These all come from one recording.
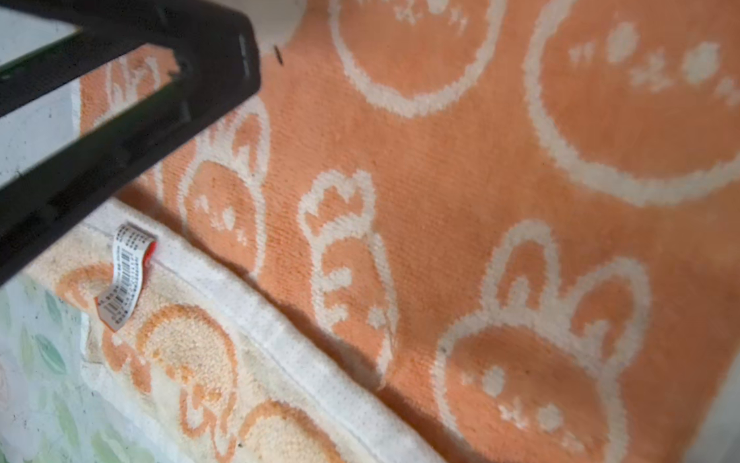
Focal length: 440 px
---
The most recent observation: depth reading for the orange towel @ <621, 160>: 0.088 meters.
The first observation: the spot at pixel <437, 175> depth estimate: 0.114 meters.
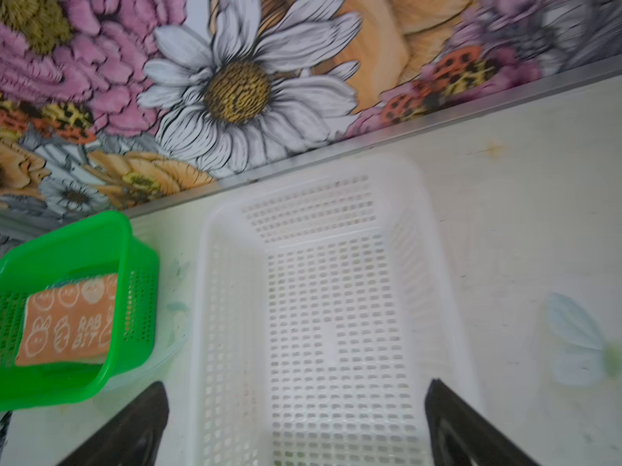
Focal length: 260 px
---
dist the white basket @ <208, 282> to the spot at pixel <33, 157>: 0.411 meters.
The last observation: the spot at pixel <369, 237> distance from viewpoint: 0.371 meters.
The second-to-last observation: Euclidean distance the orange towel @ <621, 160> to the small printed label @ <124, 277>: 0.182 meters.
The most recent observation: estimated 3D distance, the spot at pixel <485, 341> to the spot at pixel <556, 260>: 0.112 meters.
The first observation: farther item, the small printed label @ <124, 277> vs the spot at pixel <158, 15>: The small printed label @ <124, 277>.
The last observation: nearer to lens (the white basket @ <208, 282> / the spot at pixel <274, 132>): The white basket @ <208, 282>.
